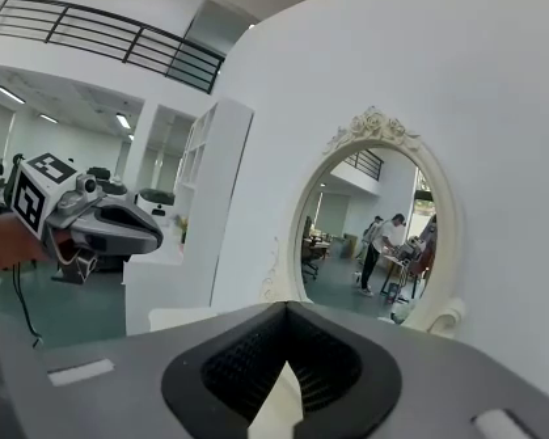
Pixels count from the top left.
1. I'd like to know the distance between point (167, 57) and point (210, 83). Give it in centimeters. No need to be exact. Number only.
91
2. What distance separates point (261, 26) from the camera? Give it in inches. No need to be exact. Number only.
67
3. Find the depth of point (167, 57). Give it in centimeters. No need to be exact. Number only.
255
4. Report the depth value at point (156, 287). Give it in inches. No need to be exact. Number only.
48
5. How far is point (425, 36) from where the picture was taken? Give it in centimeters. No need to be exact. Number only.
36
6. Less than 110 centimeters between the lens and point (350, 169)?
Yes.
